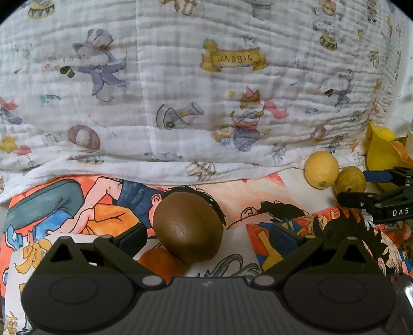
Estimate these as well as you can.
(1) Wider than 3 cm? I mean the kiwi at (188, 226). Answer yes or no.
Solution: Yes.
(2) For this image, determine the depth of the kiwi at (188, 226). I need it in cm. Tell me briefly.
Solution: The z-distance from the camera to the kiwi at (188, 226) is 14.3 cm.
